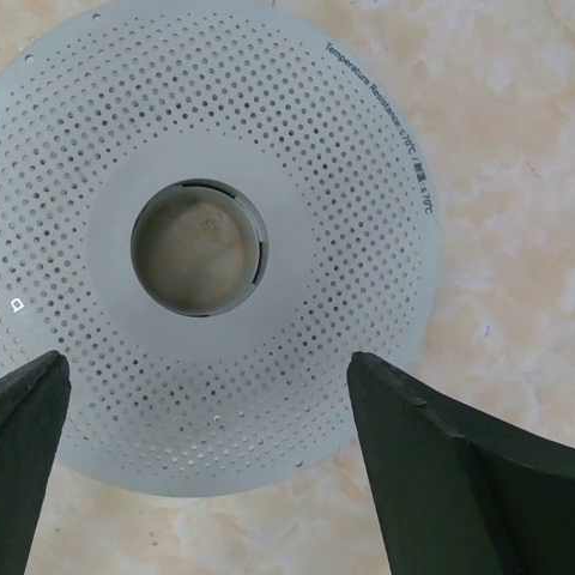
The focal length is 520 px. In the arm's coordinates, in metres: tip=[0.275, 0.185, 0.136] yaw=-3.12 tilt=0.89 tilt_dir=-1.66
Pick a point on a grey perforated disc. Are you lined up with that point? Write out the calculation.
Grey perforated disc: pixel (174, 90)
Where the gripper would land if it went straight down: (194, 344)
Error right in the image ≈ -0.009 m
Error up in the image ≈ 0.099 m
Image right, in the arm's axes = (cos(yaw), sin(yaw)) = (cos(-3.12), sin(-3.12)) = (-1.000, -0.022)
Image up, in the arm's axes = (-sin(yaw), cos(yaw)) = (0.022, -1.000)
Move = error right * image right + error up * image up = -0.009 * (-1.000, -0.022) + 0.099 * (0.022, -1.000) = (0.011, -0.099) m
New position = tip + move = (0.275, 0.185) + (0.011, -0.099) = (0.286, 0.086) m
Length of the move = sqrt(0.011^2 + (-0.099)^2) = 0.100 m
Lined up (within 0.02 m)? 0.100 >= 0.02, so no
